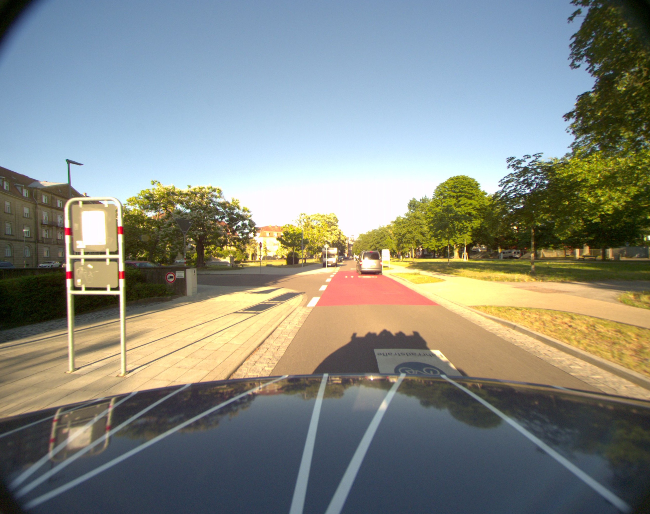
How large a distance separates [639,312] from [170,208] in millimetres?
39431

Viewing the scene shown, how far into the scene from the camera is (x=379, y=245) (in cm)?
5945

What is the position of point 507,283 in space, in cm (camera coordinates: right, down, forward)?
(866, 116, 1091)

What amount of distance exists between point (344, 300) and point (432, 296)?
11.8 feet

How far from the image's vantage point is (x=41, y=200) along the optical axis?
50.2m

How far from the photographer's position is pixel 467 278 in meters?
13.8

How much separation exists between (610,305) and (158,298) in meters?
13.7

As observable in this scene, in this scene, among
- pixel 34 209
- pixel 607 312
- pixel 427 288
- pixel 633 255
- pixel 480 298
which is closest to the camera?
pixel 607 312

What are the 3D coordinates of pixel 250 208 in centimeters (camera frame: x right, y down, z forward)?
(-958, -643, 2885)

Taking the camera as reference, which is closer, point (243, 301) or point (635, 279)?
point (243, 301)

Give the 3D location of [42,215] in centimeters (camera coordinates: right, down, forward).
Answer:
(-6266, -976, 5035)

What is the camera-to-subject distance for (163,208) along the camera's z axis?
30.4 meters

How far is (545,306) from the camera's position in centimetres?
659

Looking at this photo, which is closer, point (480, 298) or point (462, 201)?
point (480, 298)

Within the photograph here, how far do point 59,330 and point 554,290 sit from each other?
1545 centimetres

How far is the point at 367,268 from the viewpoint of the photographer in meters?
16.0

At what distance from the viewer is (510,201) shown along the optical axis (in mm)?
11703

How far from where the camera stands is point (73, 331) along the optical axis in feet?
16.7

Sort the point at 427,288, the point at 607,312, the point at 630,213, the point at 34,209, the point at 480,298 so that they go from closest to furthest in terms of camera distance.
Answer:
the point at 607,312, the point at 480,298, the point at 427,288, the point at 630,213, the point at 34,209

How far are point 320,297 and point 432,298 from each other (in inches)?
168

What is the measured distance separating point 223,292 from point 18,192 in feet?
223

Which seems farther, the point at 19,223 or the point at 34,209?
the point at 34,209

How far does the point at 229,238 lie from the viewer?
3080cm
